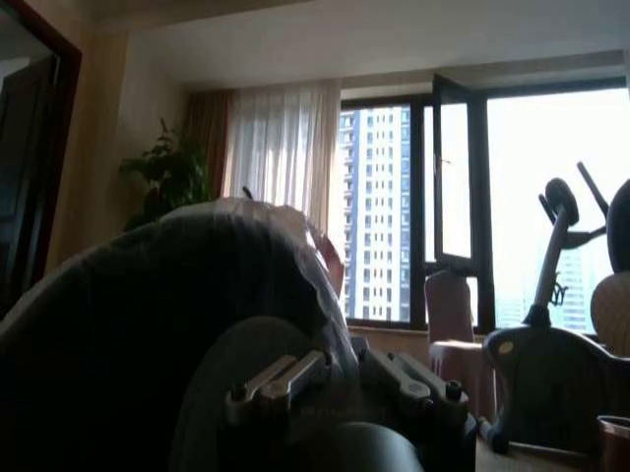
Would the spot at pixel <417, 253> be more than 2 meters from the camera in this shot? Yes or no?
Yes.

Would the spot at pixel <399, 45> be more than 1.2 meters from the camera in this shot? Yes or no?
Yes.

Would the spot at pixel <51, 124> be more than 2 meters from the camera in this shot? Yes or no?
Yes.

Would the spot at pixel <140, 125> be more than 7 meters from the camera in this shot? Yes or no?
No.

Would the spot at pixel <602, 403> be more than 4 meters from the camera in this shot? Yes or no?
No.

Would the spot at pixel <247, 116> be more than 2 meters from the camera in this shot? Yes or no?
Yes.

